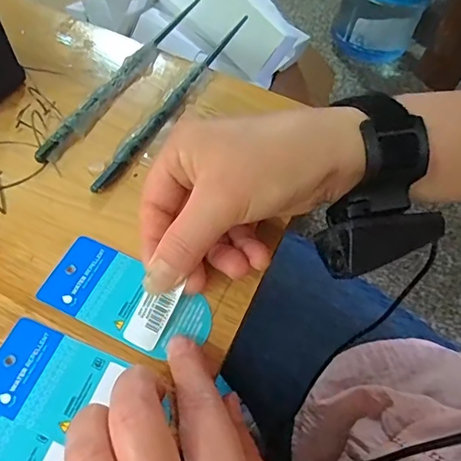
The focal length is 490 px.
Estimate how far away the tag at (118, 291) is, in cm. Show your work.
Edges: (58, 264), (207, 340)
True size ≈ 9.3 cm
Size in the image = √((207 − 58)² + (340 − 264)²) = 167 px
Distance from the camera = focal length × true size ÷ size in the image = 490 × 9.3 ÷ 167 = 27.3 cm
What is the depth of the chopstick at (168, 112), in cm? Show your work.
Edges: (247, 15), (94, 192)
True size ≈ 17.8 cm
Size in the image = √((247 − 94)² + (192 − 15)²) = 234 px
Distance from the camera = focal length × true size ÷ size in the image = 490 × 17.8 ÷ 234 = 37.3 cm
